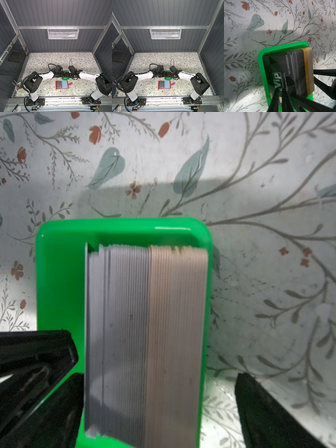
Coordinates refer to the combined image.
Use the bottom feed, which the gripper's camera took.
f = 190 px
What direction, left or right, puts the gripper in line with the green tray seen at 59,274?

left

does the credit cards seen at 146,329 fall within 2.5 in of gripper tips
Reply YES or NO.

YES

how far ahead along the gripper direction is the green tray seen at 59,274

37 mm

